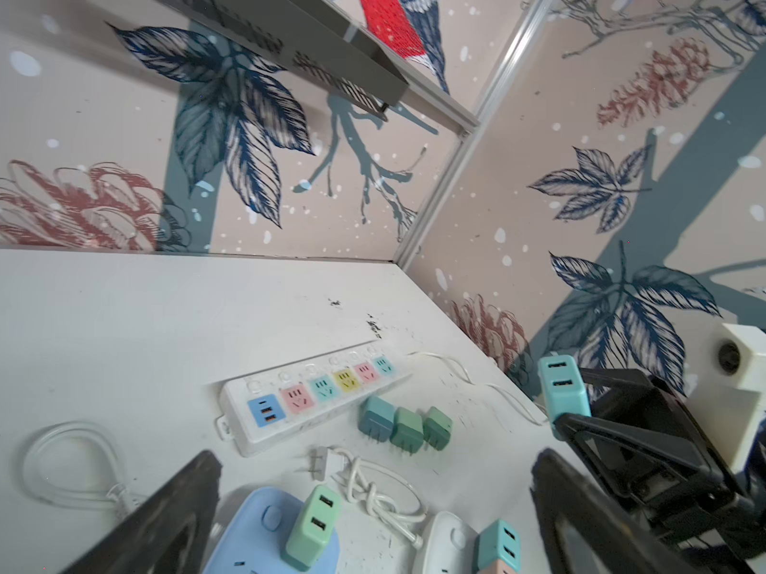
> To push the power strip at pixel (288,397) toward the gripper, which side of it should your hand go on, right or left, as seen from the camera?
left
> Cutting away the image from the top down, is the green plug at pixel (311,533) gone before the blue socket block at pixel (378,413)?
no
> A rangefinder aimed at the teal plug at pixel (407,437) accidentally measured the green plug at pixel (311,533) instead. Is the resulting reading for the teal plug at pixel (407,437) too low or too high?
too low
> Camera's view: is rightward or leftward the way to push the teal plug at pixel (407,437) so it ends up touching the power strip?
leftward
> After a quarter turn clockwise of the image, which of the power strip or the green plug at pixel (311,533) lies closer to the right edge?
the power strip
